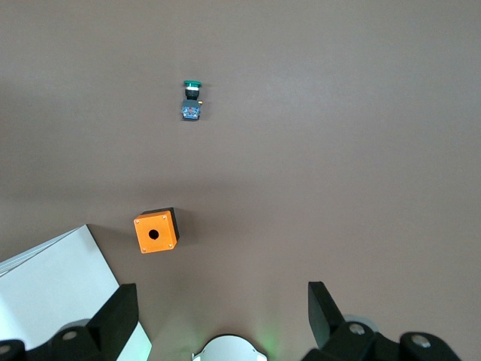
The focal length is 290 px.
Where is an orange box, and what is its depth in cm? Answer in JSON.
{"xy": [155, 226], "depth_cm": 61.3}
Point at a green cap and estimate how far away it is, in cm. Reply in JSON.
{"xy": [189, 83], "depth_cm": 60.2}
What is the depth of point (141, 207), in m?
0.672
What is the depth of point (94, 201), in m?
0.670
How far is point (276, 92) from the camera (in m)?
0.623
